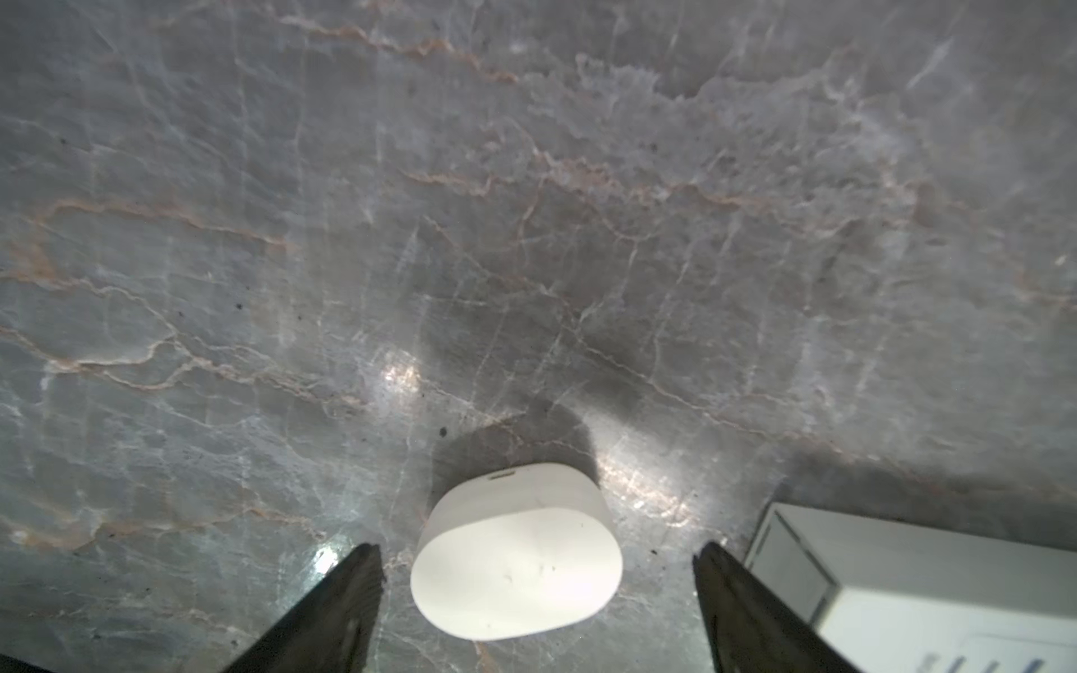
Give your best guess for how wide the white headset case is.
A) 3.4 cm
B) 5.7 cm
B
